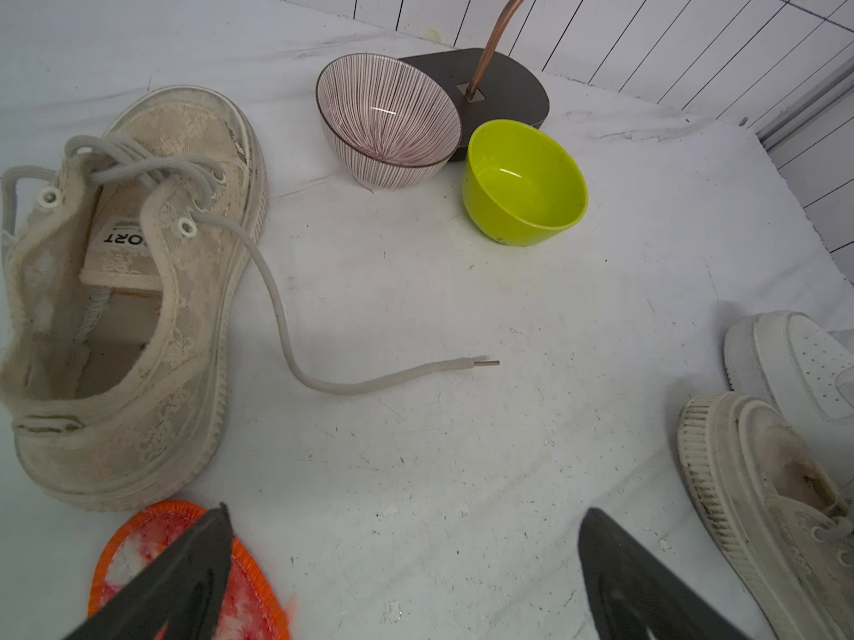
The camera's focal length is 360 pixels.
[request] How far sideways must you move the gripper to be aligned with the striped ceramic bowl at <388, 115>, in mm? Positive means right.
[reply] -3
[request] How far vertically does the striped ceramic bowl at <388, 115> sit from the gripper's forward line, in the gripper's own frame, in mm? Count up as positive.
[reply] 96
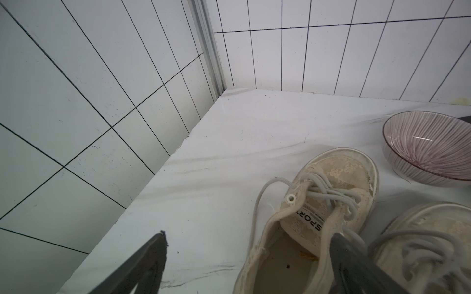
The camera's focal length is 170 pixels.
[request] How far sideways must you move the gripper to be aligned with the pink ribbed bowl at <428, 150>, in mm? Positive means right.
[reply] 266
